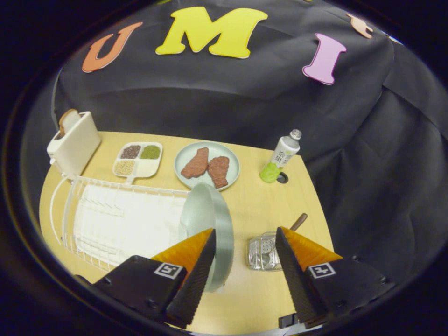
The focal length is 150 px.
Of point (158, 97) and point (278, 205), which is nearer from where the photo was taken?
point (278, 205)

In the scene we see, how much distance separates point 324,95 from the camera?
0.46 metres

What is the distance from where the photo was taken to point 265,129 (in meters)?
0.62

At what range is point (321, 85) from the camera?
0.42 meters

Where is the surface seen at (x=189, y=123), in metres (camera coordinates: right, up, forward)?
(-0.146, 0.214, 0.595)

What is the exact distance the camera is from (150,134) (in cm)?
57.2

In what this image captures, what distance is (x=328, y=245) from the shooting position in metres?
0.32

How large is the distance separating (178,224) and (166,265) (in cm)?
27.5

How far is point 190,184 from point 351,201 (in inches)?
31.83

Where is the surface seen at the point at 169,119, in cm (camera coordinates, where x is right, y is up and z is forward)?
(-23.4, 23.2, 57.2)

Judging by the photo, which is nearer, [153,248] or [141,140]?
[153,248]

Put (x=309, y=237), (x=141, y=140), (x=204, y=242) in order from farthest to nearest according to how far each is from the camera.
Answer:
1. (x=141, y=140)
2. (x=309, y=237)
3. (x=204, y=242)

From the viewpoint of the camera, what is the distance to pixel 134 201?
340mm

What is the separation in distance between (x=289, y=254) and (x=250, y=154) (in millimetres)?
496

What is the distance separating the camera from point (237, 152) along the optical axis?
0.56 metres

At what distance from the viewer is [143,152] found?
0.48m

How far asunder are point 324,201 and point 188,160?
2.773 ft

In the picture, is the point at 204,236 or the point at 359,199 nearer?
the point at 204,236

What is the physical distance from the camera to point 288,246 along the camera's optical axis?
3.93 inches

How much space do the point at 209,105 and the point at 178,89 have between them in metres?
0.15

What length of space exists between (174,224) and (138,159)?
28.3cm

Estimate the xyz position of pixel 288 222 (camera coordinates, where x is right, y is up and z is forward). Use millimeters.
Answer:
(179, -180, 376)

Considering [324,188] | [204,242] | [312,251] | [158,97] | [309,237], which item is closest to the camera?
[312,251]
